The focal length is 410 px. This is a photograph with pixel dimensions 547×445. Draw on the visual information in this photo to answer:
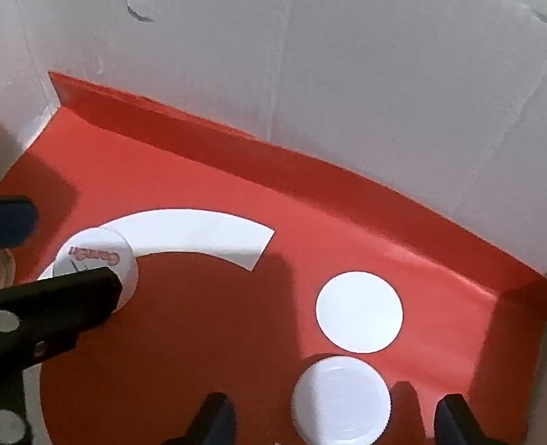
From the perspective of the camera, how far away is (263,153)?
155mm

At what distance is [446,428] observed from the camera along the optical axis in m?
0.094

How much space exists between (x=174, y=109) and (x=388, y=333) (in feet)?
0.392

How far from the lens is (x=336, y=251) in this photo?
0.156 meters

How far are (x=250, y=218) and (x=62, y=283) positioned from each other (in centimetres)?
8.1

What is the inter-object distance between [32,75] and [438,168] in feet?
0.628

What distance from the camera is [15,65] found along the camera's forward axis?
16.1 centimetres

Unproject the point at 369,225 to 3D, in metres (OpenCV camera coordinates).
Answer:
(0.037, 0.001, 0.156)

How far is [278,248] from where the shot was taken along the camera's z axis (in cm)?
15.6

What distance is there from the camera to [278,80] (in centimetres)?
12.9

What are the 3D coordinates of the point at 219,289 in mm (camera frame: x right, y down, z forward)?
(-20, 24, 146)

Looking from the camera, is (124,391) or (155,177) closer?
(124,391)

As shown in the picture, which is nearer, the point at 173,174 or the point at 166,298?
the point at 166,298

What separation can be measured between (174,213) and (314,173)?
0.187 ft

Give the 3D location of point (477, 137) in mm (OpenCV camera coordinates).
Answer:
(58, -27, 108)

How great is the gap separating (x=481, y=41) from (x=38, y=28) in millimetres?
176

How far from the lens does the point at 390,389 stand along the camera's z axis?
0.418 feet

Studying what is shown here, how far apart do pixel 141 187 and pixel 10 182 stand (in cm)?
7.3

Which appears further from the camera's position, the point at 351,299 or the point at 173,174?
the point at 173,174

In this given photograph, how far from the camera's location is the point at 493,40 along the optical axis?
0.281 feet

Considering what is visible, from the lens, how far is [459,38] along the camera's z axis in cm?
9.0
